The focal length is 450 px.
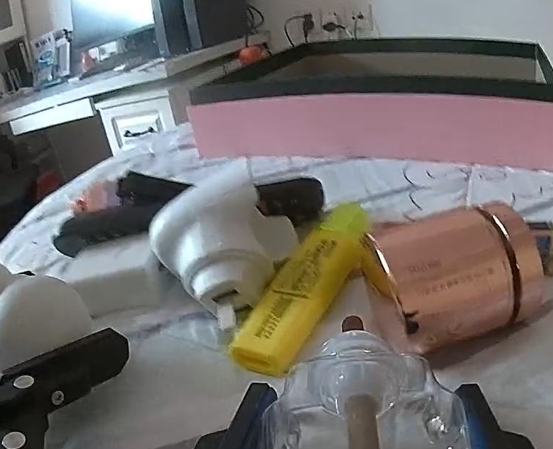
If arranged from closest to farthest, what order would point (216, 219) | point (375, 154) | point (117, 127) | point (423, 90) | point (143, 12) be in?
point (216, 219) < point (423, 90) < point (375, 154) < point (117, 127) < point (143, 12)

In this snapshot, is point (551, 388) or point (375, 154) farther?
point (375, 154)

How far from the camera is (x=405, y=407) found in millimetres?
92

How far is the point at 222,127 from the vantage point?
1.163 ft

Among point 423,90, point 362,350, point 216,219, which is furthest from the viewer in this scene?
point 423,90

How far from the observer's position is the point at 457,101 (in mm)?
268

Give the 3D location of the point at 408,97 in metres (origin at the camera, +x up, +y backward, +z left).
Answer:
(0.087, -0.283, -0.084)

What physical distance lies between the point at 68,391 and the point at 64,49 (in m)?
2.238

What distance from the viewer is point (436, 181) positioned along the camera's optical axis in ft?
0.845

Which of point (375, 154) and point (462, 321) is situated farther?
point (375, 154)

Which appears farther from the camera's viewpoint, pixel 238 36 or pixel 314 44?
pixel 238 36

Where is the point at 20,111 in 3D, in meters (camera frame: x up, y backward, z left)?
(0.439, -1.450, 0.966)

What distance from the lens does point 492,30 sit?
1.146m

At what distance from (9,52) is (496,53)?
2530 mm

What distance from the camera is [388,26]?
1.292m

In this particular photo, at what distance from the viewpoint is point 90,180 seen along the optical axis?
1.257ft

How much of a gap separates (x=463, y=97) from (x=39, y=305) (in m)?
0.261

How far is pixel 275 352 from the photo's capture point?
0.476ft

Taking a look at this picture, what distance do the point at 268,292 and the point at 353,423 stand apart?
86mm

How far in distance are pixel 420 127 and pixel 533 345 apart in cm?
19.1

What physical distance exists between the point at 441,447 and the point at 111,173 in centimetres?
36.3

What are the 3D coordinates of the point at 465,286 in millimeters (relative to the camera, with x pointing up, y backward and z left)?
(-18, -127, -57)

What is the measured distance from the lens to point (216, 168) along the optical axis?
13.58 inches
